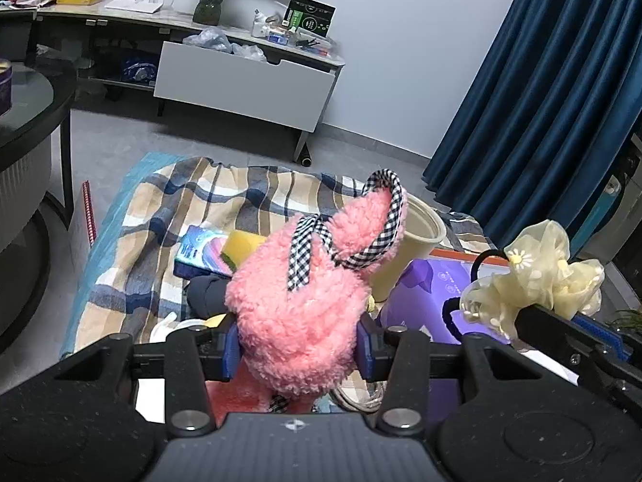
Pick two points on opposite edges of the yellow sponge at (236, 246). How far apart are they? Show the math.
Physical span ≈ 3.1 cm
Edge pixels: (224, 260), (250, 233)
Span in the image = √((250 - 224)² + (260 - 233)²) = 37 px
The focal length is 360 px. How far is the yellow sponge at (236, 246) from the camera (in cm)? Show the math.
Distance = focal length · physical span / span in the image = 360 · 3.1 / 37 = 30.2 cm
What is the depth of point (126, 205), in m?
0.385
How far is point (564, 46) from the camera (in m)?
0.992
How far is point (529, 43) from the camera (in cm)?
116.8
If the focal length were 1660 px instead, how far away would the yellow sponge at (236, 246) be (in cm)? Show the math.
Distance = focal length · physical span / span in the image = 1660 · 3.1 / 37 = 139.1 cm
